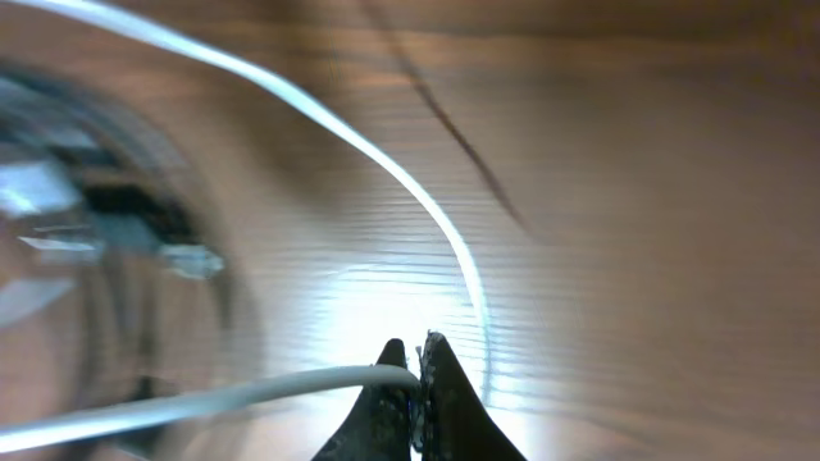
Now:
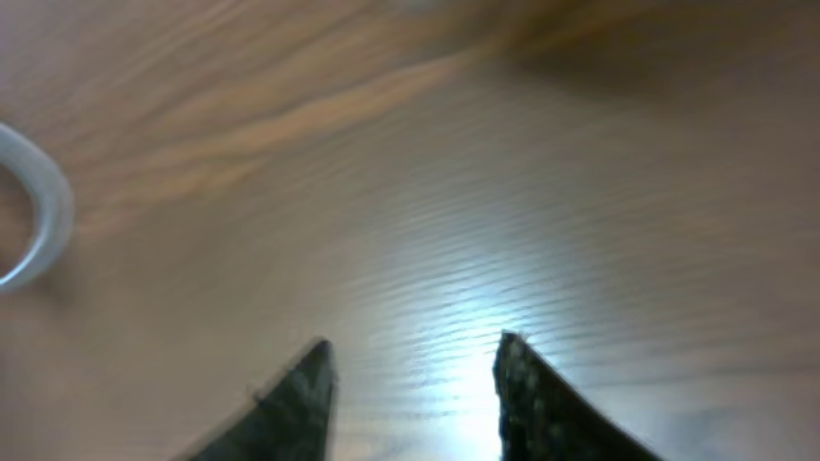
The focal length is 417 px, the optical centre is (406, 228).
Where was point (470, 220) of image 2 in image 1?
[637, 220]
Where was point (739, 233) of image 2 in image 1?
out of view
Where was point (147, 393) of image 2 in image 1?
[142, 307]
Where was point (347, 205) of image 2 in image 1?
[504, 162]
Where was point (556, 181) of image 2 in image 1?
[744, 207]
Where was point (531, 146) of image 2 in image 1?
[734, 164]
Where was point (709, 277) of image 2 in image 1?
out of view
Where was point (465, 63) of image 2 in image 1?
[704, 55]
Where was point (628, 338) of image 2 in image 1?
[746, 378]
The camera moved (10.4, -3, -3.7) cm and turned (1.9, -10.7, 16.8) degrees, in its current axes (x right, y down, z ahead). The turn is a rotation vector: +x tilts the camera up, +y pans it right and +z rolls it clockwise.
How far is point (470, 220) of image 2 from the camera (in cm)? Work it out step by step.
Match in image 1: (637, 220)
Lens distortion: small
Corrected for the turn = (637, 220) rotated by (-1.9, 10.7, -16.8) degrees = (737, 146)
Parallax in x = 737 − 470 = 267 px
Pixels from centre = 737 − 406 = 331 px
Depth = (focal length × move right − pixels from centre × move ahead) ÷ parallax = (417 × 10.4 − 331 × (-3.7)) ÷ 267 = (4336.8 − (-1224.7)) ÷ 267 = 5561.5 ÷ 267 = 20.8 cm
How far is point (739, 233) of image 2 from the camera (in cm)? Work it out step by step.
Match in image 1: out of view, so can't triangulate
Estimated depth ≈ 17.3 cm
